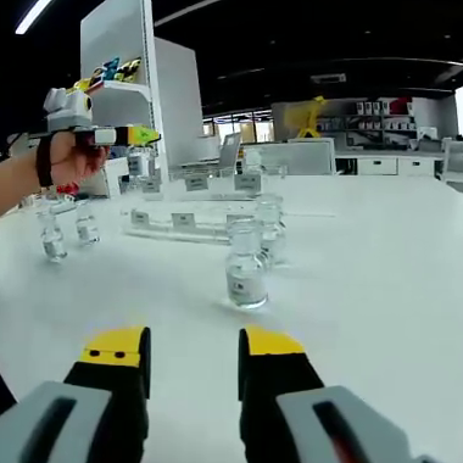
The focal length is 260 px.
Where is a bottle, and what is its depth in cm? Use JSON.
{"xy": [245, 271], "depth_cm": 24.0}
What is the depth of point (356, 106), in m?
4.854
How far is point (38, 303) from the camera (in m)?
0.282
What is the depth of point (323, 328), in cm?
19.8
